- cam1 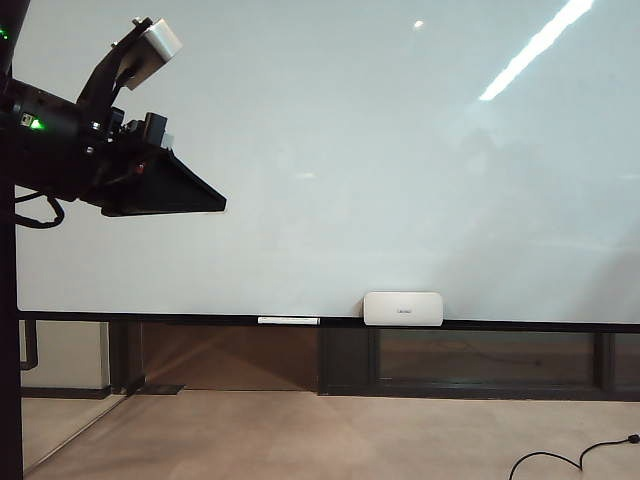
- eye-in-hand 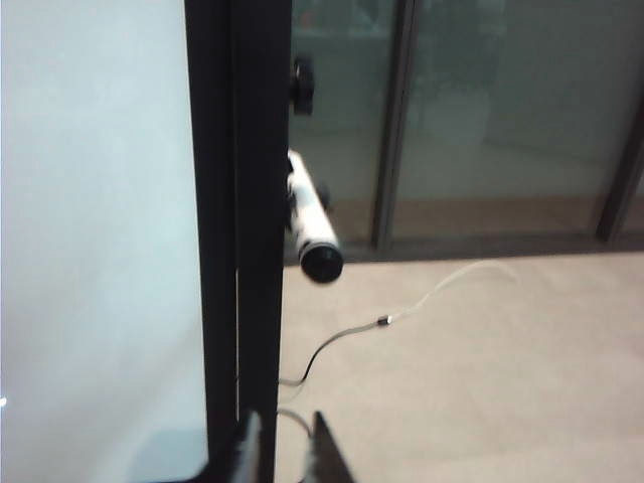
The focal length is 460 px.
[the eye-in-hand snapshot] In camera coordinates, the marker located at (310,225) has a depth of 0.17 meters.
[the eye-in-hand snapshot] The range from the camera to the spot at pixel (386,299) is 1.70 meters.
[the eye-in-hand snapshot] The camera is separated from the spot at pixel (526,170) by 1.84 meters.
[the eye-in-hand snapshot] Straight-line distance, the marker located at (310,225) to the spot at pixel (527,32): 1.71 meters.
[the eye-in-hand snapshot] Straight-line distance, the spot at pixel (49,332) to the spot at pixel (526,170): 1.90 meters.
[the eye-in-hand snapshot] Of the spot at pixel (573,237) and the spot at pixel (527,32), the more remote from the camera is the spot at pixel (573,237).
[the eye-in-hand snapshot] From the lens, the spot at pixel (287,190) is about 0.20 meters away.
